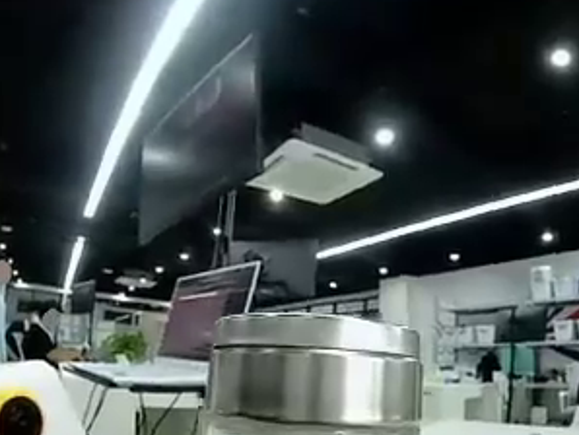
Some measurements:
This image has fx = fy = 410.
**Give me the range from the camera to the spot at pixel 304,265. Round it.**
88 inches

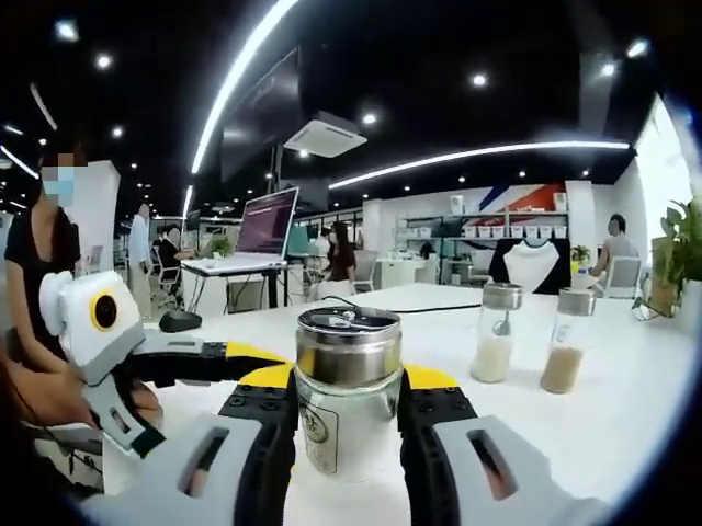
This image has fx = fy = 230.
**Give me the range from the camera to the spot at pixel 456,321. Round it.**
19 inches

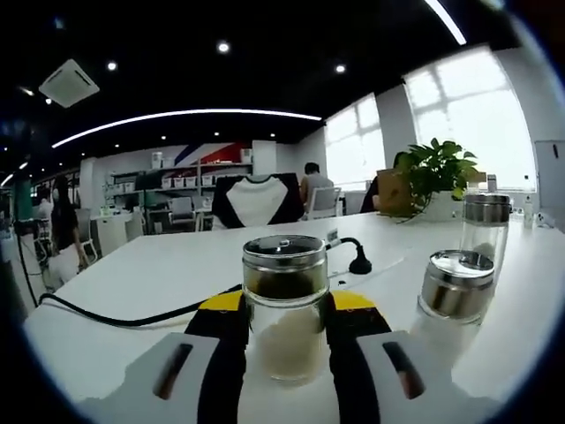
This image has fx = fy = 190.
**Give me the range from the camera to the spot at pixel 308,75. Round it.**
104 inches

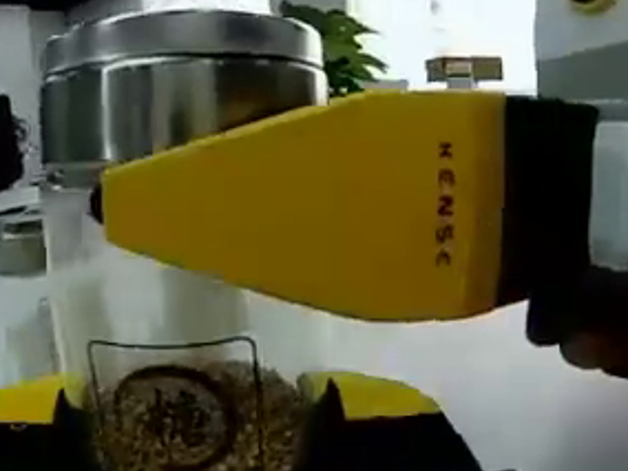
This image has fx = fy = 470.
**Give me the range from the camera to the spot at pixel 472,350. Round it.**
9 inches

